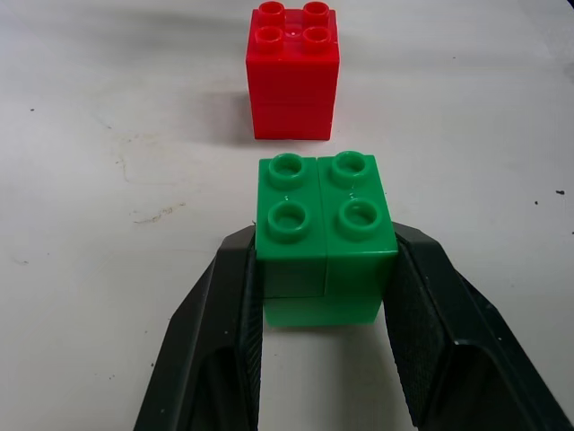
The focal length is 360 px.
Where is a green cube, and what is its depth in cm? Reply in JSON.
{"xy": [290, 229], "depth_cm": 7.9}
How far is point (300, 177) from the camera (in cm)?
8.8
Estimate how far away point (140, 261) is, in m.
0.12
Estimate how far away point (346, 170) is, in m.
0.09
